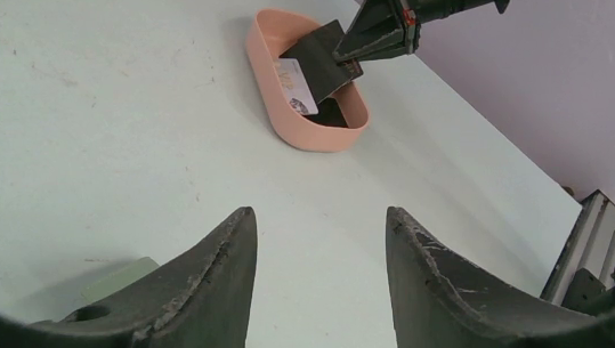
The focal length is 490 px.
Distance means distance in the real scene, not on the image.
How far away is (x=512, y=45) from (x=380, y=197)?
389 millimetres

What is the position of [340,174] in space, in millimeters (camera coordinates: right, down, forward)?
(34, 0, 507)

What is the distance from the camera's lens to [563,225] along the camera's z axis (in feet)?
2.067

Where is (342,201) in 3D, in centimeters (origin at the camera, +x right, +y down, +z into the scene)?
(3.5, 2.7, 48.2)

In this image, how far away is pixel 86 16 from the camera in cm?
49.3

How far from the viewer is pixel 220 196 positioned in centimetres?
42.3

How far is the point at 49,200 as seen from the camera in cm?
35.6

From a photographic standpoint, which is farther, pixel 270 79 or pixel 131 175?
pixel 270 79

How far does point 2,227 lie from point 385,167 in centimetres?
36.3

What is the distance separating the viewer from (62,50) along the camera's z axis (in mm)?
450

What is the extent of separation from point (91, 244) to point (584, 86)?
2.201 ft

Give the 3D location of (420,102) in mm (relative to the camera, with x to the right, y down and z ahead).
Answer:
(157, -100, 673)

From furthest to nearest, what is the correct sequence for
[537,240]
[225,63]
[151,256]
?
[537,240]
[225,63]
[151,256]

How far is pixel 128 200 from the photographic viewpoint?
0.383 m

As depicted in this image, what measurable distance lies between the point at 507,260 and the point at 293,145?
0.267 metres

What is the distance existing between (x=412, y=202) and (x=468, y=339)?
47.7cm

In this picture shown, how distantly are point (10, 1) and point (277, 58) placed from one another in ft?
0.887

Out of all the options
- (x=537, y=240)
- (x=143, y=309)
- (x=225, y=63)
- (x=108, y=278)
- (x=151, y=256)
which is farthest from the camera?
(x=537, y=240)

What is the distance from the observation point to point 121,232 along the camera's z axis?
0.364 m

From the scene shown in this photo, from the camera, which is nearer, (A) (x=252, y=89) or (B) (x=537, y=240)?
(A) (x=252, y=89)

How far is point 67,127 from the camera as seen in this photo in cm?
40.1

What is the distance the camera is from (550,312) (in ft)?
0.231

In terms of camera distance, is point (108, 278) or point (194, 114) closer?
point (108, 278)
